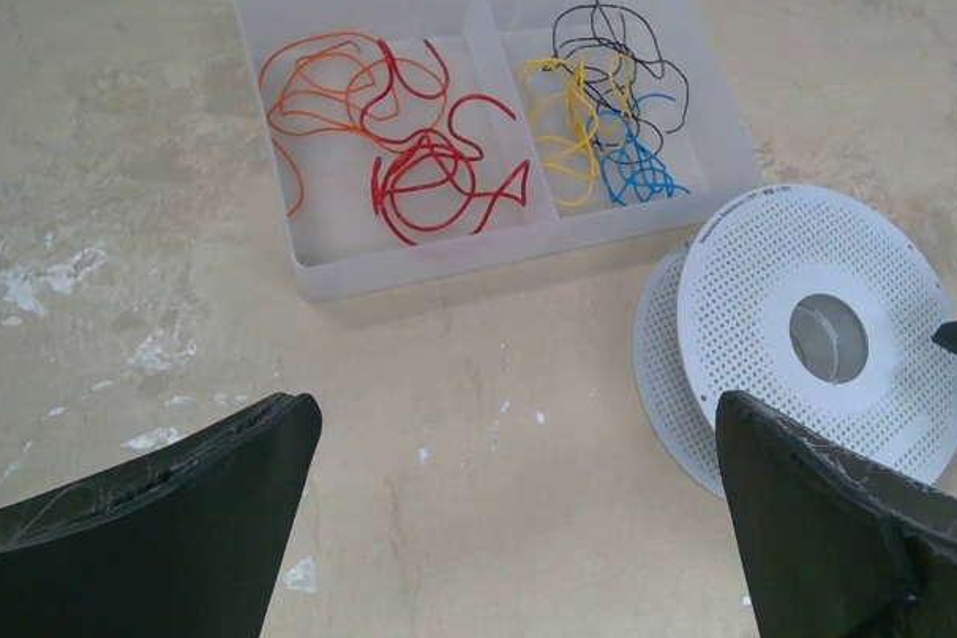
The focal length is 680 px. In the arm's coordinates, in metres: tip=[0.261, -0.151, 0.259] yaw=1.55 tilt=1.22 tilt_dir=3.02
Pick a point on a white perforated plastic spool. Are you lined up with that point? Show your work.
White perforated plastic spool: pixel (683, 428)
Where the gripper would land if it went straight down: (406, 500)
Offset right in the image ~ 0.167 m
Offset up in the image ~ 0.047 m
Image right, in the arm's axes = (cos(yaw), sin(yaw)) = (cos(1.55), sin(1.55)) = (0.021, 1.000)
Image up, in the arm's axes = (-sin(yaw), cos(yaw)) = (-1.000, 0.021)
Move = offset right * image right + offset up * image up = 0.167 * (0.021, 1.000) + 0.047 * (-1.000, 0.021) = (-0.043, 0.168) m
Target = tip + move = (0.261, -0.151) + (-0.043, 0.168) = (0.218, 0.017) m
Length of the move = sqrt((-0.043)**2 + 0.168**2) = 0.173 m
Lined up (within 0.02 m)? 0.173 >= 0.02, so no
